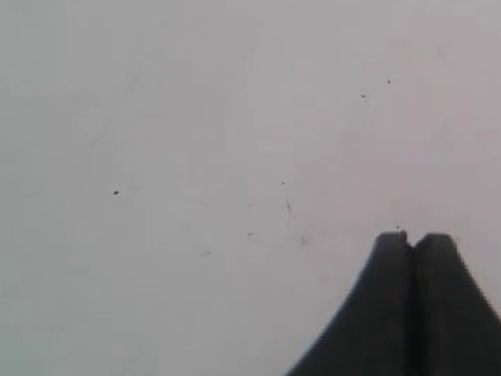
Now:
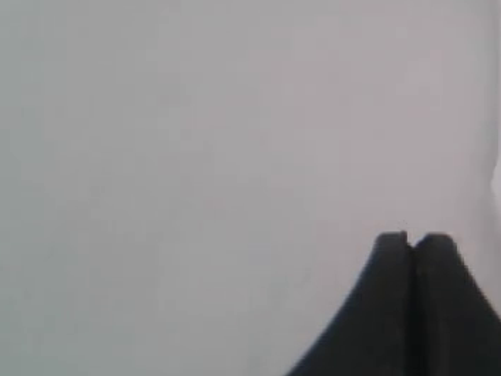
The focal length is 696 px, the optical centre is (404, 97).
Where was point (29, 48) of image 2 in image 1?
out of view
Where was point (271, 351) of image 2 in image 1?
[355, 167]
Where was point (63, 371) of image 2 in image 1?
[155, 199]
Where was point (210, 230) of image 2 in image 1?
[279, 60]
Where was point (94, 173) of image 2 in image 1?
[156, 16]
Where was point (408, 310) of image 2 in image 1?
on the gripper
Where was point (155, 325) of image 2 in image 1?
[237, 152]
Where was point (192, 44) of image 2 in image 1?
out of view
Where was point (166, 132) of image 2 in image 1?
out of view
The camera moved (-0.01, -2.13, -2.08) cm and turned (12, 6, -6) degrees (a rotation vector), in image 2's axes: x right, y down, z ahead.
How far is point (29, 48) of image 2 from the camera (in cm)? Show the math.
In image 1: out of view, so can't triangulate
Estimated depth ≈ 43.3 cm
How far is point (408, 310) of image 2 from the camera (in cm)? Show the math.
In image 1: it moves with the camera, so can't triangulate
Estimated depth ≈ 9.0 cm
